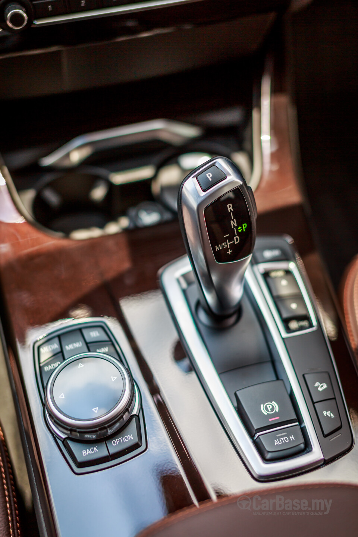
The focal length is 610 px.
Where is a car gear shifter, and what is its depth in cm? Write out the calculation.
Pixel: (218, 232)
Endpoints: (213, 158), (223, 316)
Apparent size = √((223 − 213)² + (316 − 158)²) = 158 px
True size ≈ 9.9 cm
Depth = focal length × true size ÷ apparent size = 610 × 9.9 ÷ 158 = 38.2 cm
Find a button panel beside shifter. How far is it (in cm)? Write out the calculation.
Pixel: (90, 396)
Endpoints: (67, 326), (111, 465)
Apparent size = √((111 − 67)² + (465 − 326)²) = 146 px
True size ≈ 9.9 cm
Depth = focal length × true size ÷ apparent size = 610 × 9.9 ÷ 146 = 41.4 cm
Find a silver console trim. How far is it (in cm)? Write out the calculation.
Pixel: (218, 388)
Endpoints: (173, 262), (292, 474)
Apparent size = √((292 − 173)² + (474 − 262)²) = 243 px
True size ≈ 17.6 cm
Depth = focal length × true size ÷ apparent size = 610 × 17.6 ÷ 243 = 44.2 cm
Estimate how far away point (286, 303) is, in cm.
48.1
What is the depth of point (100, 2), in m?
0.465
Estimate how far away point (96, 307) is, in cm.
48.6
